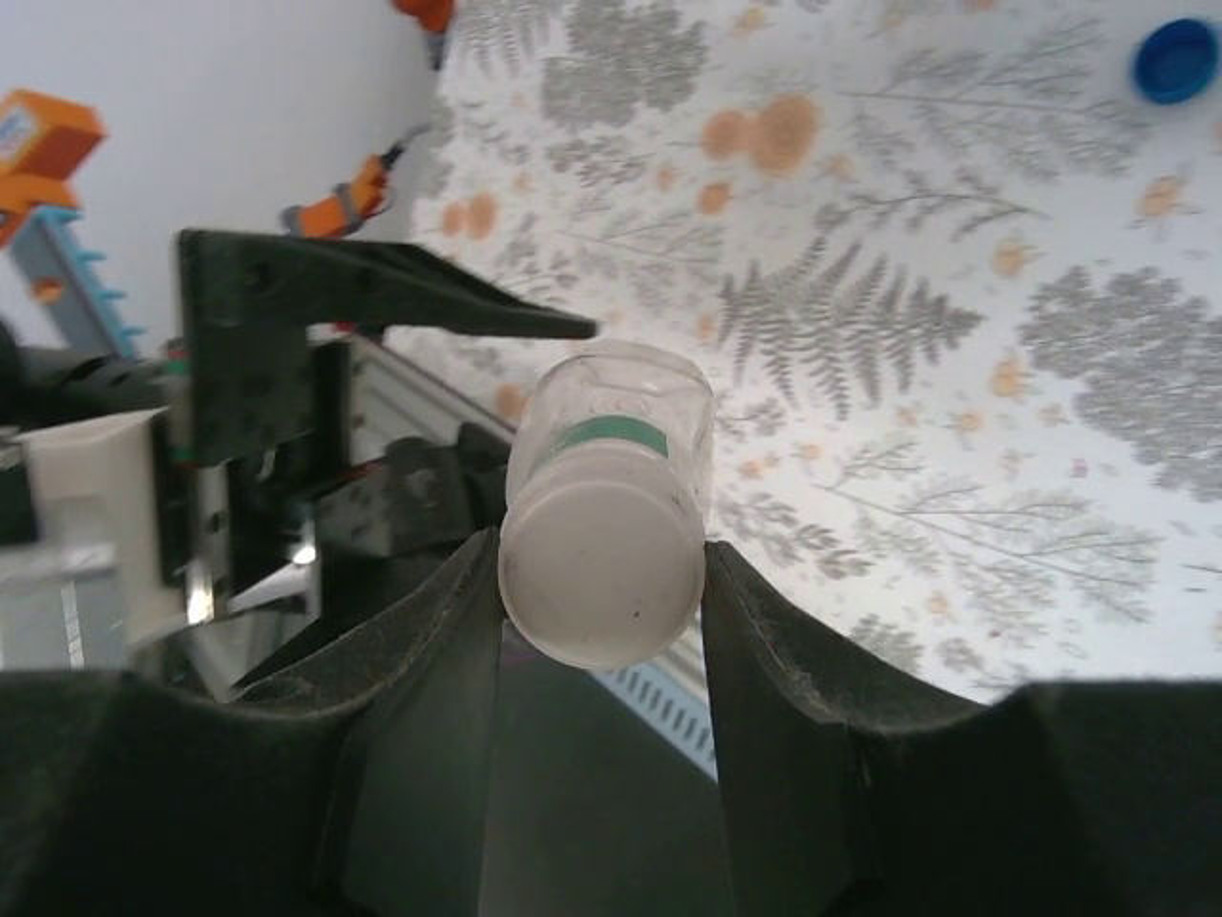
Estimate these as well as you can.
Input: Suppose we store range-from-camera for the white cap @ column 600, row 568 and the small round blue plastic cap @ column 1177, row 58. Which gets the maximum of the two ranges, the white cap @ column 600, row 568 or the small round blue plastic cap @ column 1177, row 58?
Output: the small round blue plastic cap
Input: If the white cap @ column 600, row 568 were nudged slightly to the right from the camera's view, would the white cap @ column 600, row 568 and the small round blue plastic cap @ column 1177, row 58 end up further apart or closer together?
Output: closer together
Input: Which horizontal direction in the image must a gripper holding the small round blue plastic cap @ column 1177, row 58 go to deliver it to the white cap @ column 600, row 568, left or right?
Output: left
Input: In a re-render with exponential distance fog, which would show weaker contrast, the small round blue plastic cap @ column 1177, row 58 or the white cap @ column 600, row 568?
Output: the small round blue plastic cap
